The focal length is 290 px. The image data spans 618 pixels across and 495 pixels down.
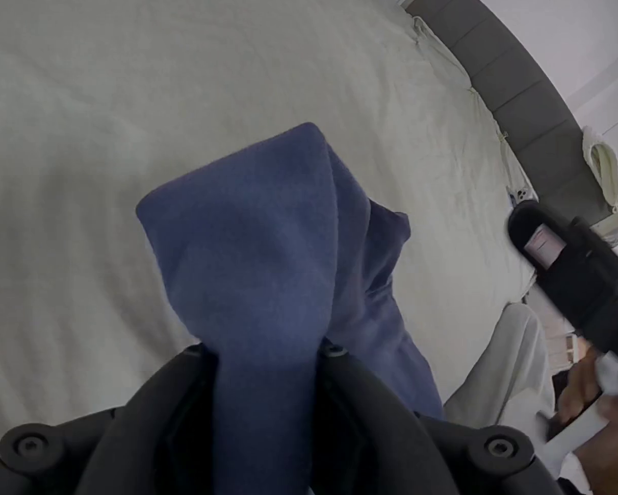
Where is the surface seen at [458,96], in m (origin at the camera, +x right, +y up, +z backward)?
(0.457, 0.420, -0.707)

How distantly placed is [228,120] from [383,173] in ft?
0.629

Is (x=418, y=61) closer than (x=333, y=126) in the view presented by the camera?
No

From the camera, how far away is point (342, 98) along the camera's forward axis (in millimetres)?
329

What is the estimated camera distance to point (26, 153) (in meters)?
0.112

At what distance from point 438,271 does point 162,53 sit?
0.385 metres

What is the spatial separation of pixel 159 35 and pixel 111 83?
8.5 centimetres

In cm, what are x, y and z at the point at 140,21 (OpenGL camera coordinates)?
(-15.6, 21.4, -18.4)

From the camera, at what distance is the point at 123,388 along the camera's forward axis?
0.124 m

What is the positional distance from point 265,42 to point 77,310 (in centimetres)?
32.9

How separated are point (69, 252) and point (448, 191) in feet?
1.588

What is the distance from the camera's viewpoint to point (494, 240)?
517mm

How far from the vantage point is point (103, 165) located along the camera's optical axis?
0.145 meters

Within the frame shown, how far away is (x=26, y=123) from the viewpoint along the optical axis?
11.2cm

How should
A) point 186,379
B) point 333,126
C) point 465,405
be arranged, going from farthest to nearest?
1. point 465,405
2. point 333,126
3. point 186,379

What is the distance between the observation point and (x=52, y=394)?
9.8cm

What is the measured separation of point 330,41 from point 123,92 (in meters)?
0.345

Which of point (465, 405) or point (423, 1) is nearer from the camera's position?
point (465, 405)

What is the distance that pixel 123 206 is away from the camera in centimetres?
14.8

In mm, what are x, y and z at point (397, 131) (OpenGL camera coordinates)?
(133, 163, -389)

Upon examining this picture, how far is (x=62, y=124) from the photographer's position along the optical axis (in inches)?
5.11

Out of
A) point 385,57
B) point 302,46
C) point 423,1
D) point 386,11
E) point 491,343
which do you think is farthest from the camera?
point 423,1

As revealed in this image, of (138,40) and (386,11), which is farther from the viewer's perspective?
(386,11)
